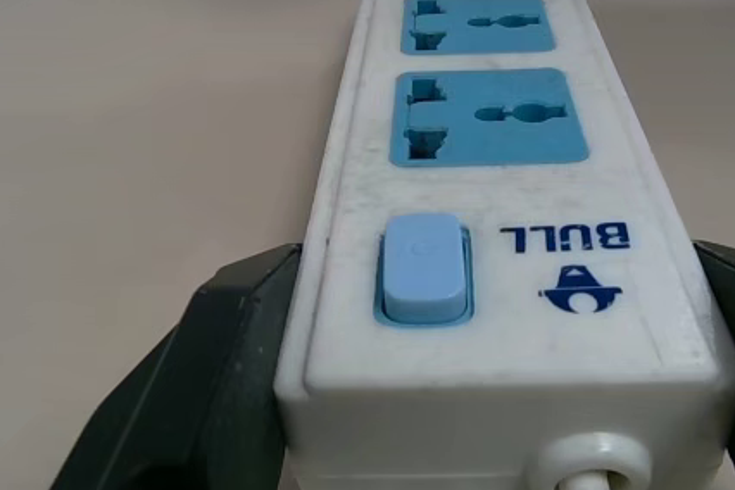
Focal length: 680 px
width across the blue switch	1.1 cm.
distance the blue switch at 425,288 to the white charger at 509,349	1.2 cm.
